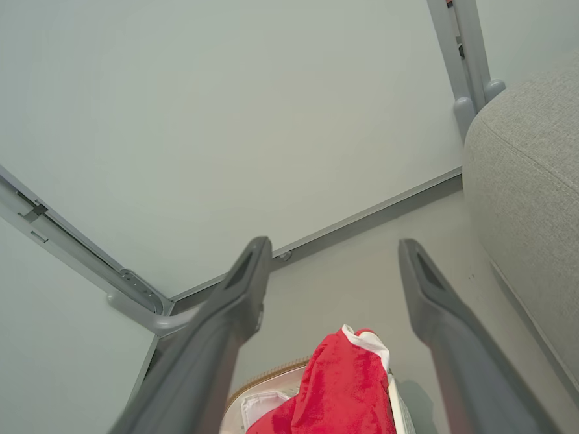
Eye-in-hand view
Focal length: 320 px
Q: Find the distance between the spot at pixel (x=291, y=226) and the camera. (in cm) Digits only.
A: 90.5
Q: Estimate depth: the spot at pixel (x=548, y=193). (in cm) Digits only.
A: 27.7
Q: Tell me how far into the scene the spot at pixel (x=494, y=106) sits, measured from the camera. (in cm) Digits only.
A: 40.5
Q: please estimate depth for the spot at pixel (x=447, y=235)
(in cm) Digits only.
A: 73.5
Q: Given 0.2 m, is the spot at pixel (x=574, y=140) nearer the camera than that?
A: no
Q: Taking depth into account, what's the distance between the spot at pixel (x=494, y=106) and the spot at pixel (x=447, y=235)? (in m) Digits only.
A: 0.397
